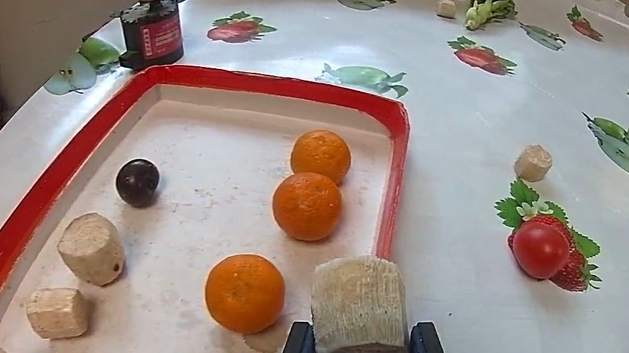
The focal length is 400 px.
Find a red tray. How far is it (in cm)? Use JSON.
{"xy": [392, 195], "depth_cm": 21.3}
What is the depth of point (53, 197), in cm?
19.3
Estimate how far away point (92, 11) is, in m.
1.147
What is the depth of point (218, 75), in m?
0.267
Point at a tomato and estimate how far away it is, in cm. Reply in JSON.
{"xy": [539, 248], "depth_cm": 20.7}
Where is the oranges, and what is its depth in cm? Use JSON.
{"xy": [243, 291], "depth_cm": 16.0}
